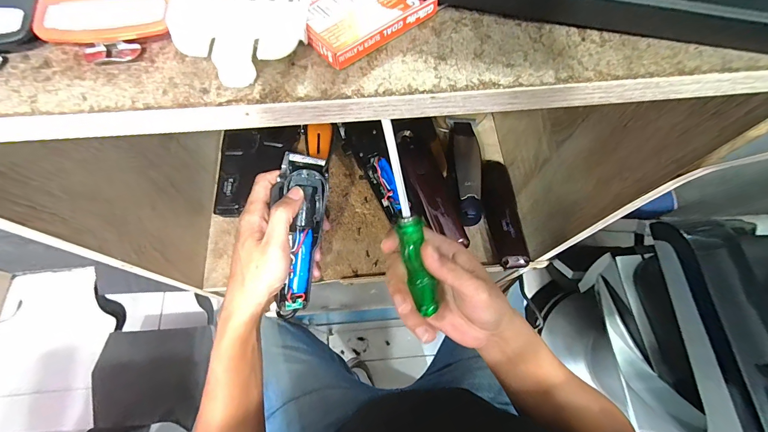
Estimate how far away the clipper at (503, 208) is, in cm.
41.4
